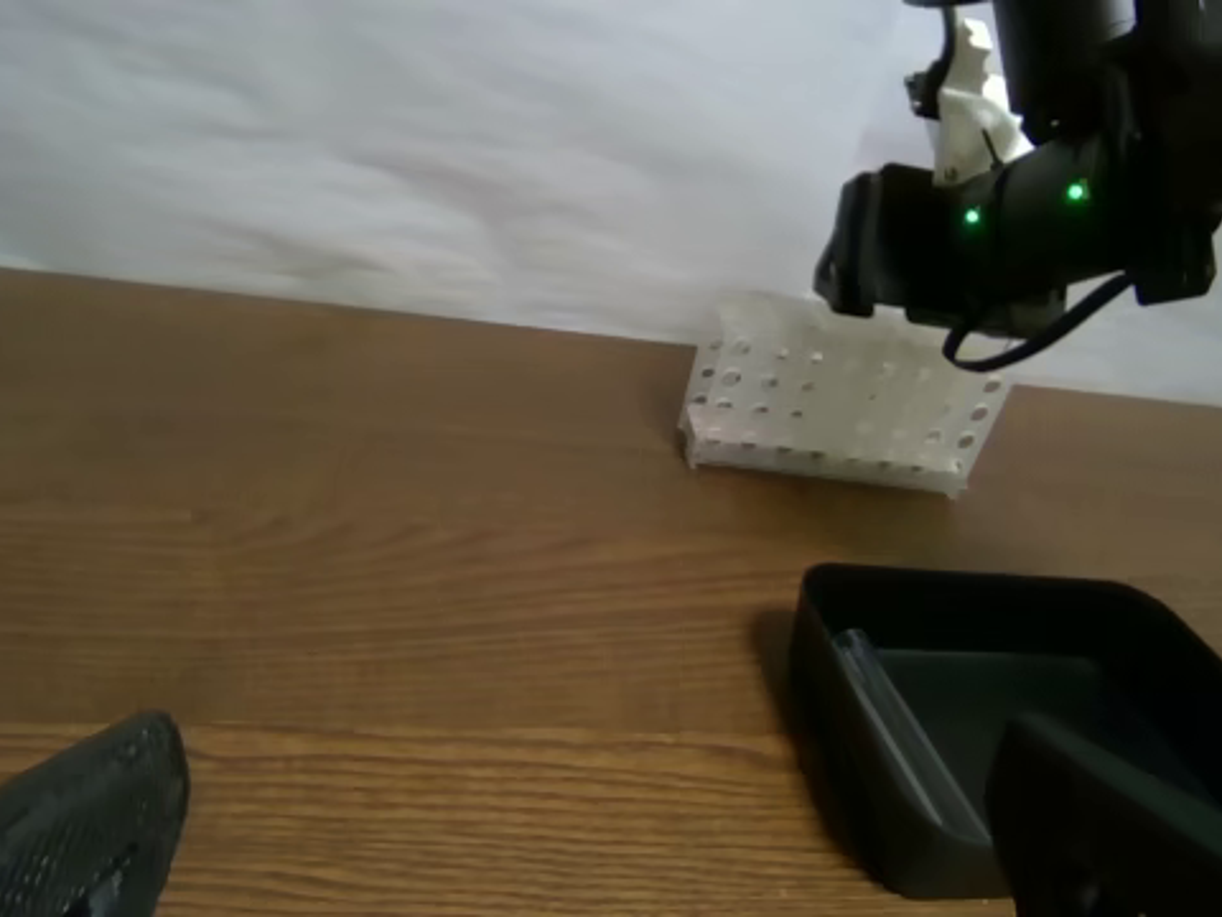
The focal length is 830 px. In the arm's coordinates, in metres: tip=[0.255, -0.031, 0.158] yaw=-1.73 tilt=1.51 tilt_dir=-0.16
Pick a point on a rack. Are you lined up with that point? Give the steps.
Rack: at (841, 406)
Spot straight below the gripper: below the image
Offset right in the image: about 0.161 m
Offset up in the image: about 0.373 m
Image right, in the arm's axes = (cos(yaw), sin(yaw)) = (cos(-1.73), sin(-1.73)) = (-0.159, -0.987)
Image up, in the arm's axes = (-sin(yaw), cos(yaw)) = (0.987, -0.159)
Move = offset right * image right + offset up * image up = 0.161 * (-0.159, -0.987) + 0.373 * (0.987, -0.159) = (0.343, -0.218) m
New position = tip + move = (0.255, -0.031) + (0.343, -0.218) = (0.598, -0.249) m
Distance to move = sqrt(0.343^2 + (-0.218)^2) = 0.406 m
Lined up (within 0.02 m)? 0.406 >= 0.02, so no
